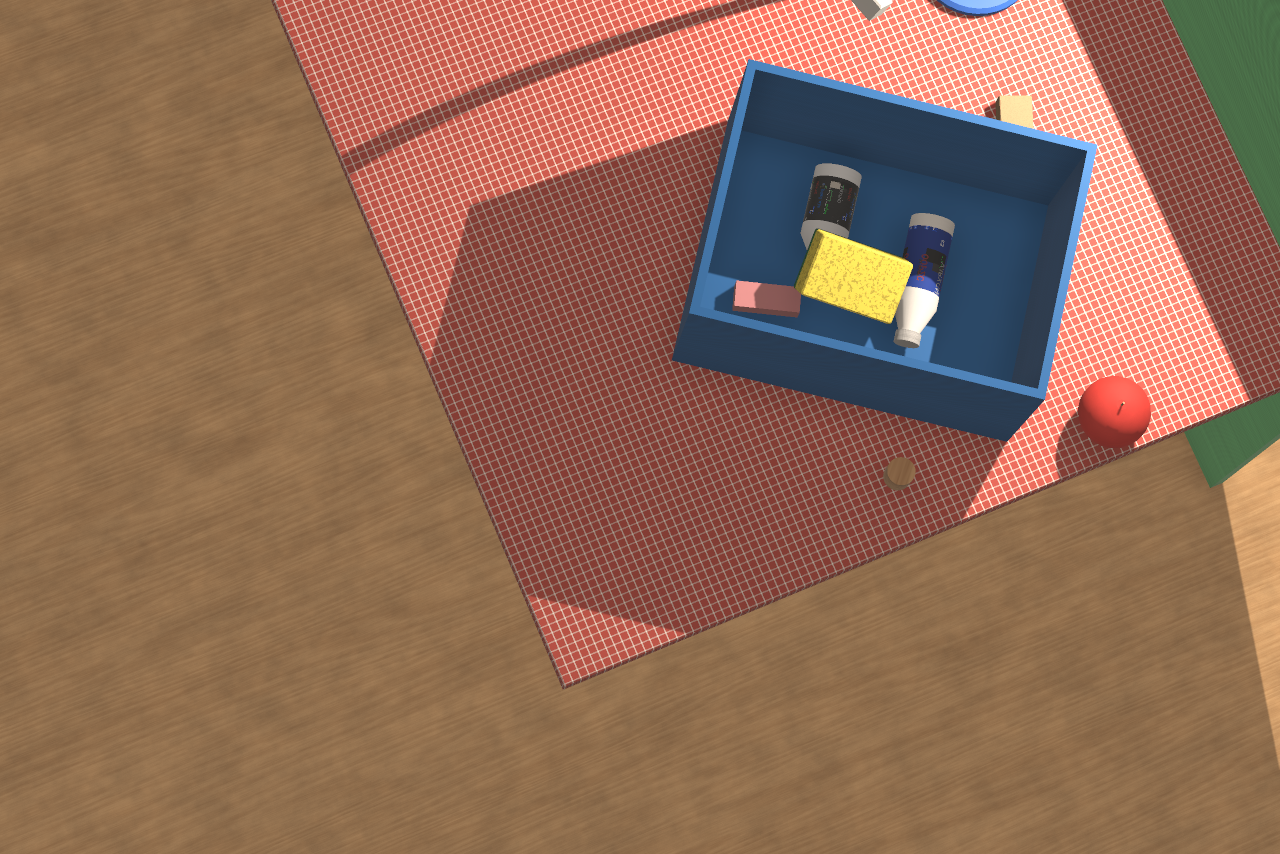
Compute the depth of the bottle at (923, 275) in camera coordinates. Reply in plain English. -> Depth: 372 centimetres.
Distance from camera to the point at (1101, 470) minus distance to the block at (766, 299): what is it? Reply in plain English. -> Close to 81 centimetres.
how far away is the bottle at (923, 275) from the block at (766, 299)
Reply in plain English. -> Around 18 centimetres, point to point.
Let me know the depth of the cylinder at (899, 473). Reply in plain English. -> Looks like 369 centimetres.
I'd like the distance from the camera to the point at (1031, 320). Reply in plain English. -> 371 centimetres or so.
